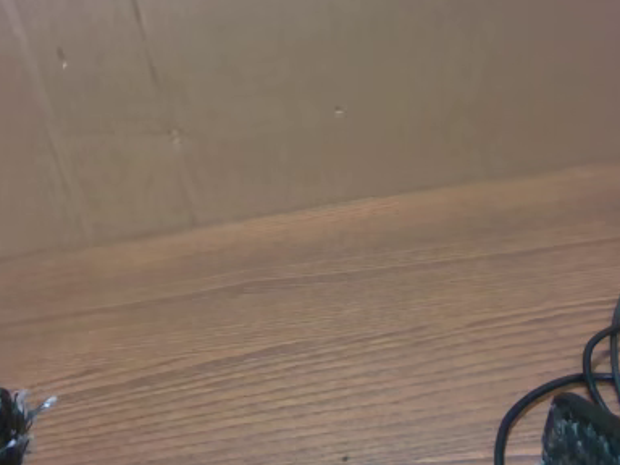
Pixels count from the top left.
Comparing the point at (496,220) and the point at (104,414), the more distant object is the point at (496,220).
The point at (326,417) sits thirteen inches from the camera.
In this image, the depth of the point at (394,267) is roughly nineteen inches.
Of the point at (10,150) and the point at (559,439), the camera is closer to the point at (559,439).
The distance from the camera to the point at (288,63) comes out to twenty-three inches.
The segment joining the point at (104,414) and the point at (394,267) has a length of eleven inches.
